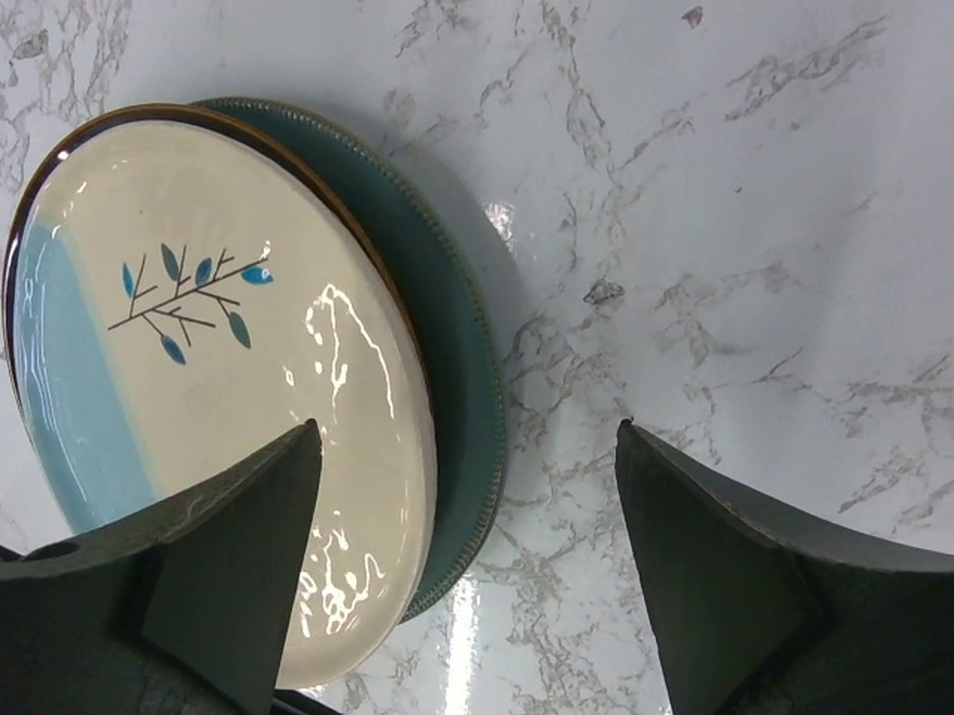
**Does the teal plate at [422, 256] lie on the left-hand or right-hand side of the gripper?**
Left.

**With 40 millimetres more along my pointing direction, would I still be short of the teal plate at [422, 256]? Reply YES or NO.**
YES.

